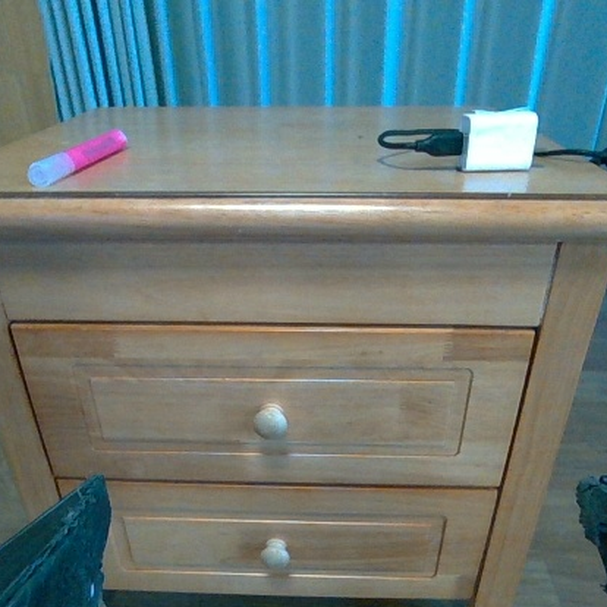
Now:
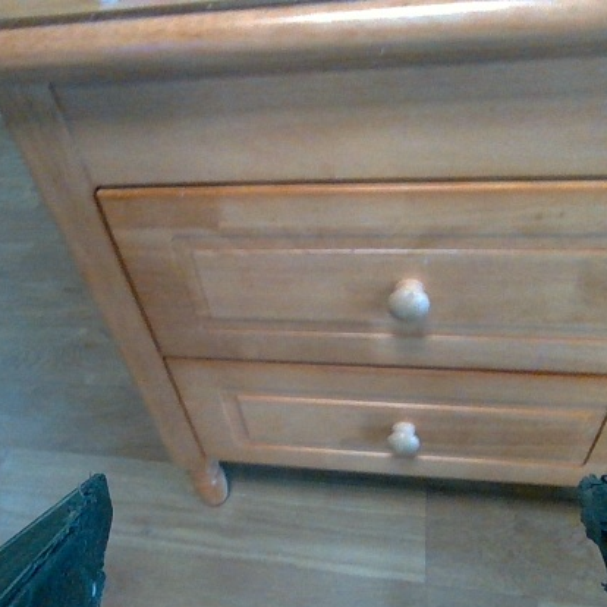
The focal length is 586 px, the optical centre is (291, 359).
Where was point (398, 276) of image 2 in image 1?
[262, 401]
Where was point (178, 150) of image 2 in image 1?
[84, 294]
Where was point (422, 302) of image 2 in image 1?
[281, 421]
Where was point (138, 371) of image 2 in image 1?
[29, 493]
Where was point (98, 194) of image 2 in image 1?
[12, 327]
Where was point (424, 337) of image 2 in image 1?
[287, 455]
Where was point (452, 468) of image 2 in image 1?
[323, 586]
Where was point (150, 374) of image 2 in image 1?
[40, 495]
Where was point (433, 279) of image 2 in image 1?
[289, 403]
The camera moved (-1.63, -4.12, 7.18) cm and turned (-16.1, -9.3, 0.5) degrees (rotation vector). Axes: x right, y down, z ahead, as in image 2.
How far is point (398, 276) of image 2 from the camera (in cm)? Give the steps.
Same point in image 1: (262, 401)
Lens distortion: small
Corrected for the turn = (262, 401) rotated by (16.1, 9.3, -0.5) degrees = (358, 234)
Parallax in y = 234 - 276 = -42 px
Pixels from centre = 234 - 359 = -125 px
Depth = (focal length * move down - pixels from centre * move ahead) / parallax = (586 * (-4.12) - (-125) * 7.18) / (-42) = (-2414.32 - (-897.5)) / (-42) = -1516.82 / (-42) = 36.1 cm
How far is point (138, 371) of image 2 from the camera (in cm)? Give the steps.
Same point in image 1: (29, 493)
Lens distortion: small
Corrected for the turn = (29, 493) rotated by (16.1, 9.3, -0.5) degrees = (142, 325)
Parallax in y = 325 - 371 = -46 px
Pixels from centre = 325 - 359 = -34 px
Depth = (focal length * move down - pixels from centre * move ahead) / parallax = (586 * (-4.12) - (-34) * 7.18) / (-46) = (-2414.32 - (-244.12)) / (-46) = -2170.2 / (-46) = 47.2 cm
